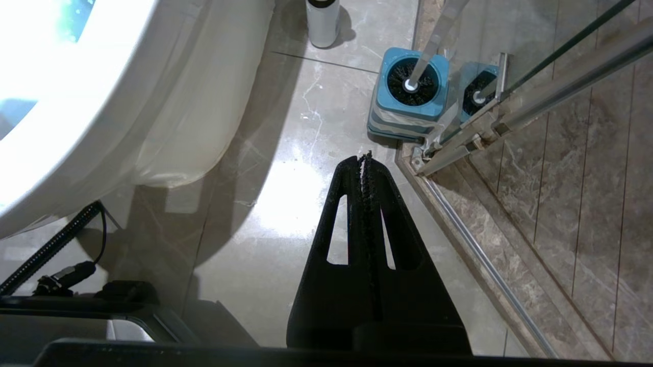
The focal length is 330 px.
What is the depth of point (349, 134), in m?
0.665
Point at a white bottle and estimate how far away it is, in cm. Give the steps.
Location: (323, 21)
Edges: (307, 23), (338, 23)
Apparent size = 338 - 307 = 31 px
Real size: about 5.9 cm
Distance = focal length * real size / apparent size = 330 * 5.9 / 31 = 62.8 cm
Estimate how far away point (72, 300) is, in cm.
41.0
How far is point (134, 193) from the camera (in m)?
0.644
